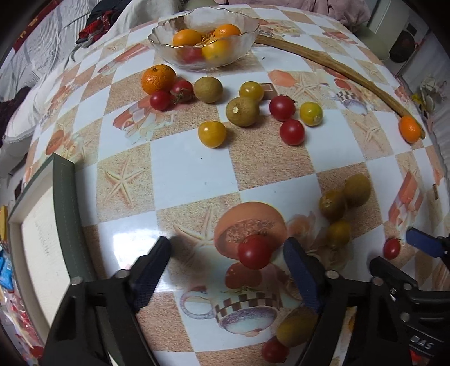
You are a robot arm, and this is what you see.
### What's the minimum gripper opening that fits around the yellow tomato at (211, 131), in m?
0.021 metres

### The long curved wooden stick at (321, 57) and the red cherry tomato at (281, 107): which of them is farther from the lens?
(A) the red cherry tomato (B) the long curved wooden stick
(B) the long curved wooden stick

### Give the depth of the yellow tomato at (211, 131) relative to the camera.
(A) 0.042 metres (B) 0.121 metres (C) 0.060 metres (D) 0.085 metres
(B) 0.121 metres

